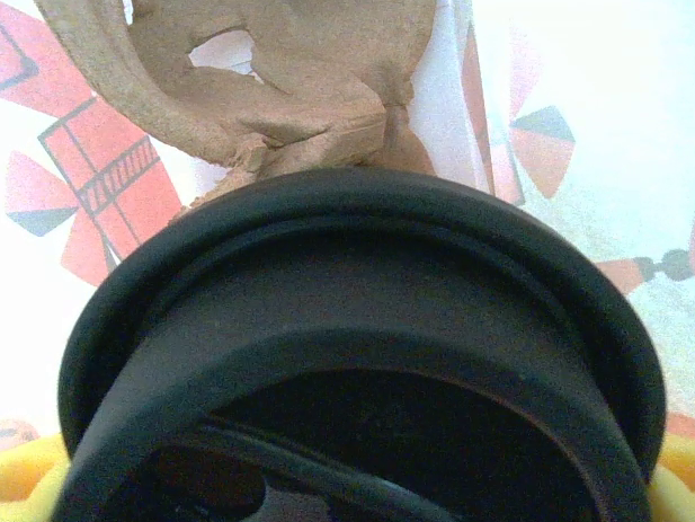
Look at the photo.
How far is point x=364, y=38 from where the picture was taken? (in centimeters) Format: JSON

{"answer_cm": 13}

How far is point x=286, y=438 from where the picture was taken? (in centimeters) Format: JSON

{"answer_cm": 7}

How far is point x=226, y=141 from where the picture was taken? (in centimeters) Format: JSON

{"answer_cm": 11}

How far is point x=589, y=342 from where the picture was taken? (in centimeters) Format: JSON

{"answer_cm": 8}

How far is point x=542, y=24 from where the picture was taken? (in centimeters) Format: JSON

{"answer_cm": 14}

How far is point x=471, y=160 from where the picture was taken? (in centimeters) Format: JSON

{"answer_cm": 16}

